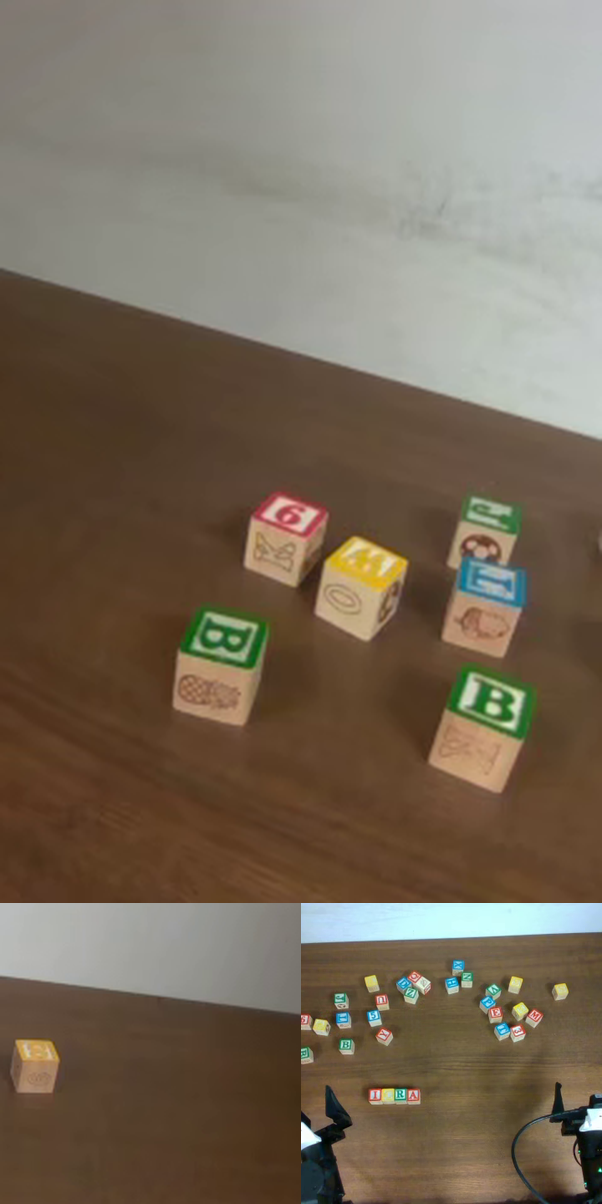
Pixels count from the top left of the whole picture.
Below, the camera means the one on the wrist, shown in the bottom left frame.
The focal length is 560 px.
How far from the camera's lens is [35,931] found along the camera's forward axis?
0.59 meters

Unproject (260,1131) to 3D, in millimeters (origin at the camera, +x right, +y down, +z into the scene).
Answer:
(82, 61, 473)

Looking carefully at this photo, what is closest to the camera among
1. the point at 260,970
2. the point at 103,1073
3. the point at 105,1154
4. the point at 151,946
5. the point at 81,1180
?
the point at 81,1180

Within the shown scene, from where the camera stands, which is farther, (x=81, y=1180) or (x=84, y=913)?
(x=84, y=913)

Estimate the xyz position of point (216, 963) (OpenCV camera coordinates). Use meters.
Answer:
(0.070, -0.102, 0.659)

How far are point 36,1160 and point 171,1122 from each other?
12.4 cm

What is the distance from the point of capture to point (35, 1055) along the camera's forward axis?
419mm

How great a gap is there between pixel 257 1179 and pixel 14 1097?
0.18m

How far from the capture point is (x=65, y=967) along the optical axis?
619 mm

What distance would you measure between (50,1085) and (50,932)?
0.23 meters

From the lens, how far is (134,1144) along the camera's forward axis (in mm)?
410

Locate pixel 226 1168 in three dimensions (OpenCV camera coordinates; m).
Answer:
(0.050, 0.081, 0.419)

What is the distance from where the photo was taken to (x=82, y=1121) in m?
0.42

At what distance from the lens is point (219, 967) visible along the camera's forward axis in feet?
2.17

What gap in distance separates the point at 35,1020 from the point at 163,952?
0.18m

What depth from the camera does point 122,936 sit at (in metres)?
0.62

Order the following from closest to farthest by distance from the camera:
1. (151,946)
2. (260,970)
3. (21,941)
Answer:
(21,941) < (151,946) < (260,970)

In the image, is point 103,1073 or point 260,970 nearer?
point 103,1073

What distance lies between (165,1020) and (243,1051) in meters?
0.08

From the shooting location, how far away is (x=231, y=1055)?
576 mm

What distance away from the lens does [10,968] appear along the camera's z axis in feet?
1.98

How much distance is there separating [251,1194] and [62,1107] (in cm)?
14.3

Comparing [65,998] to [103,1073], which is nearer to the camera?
[103,1073]
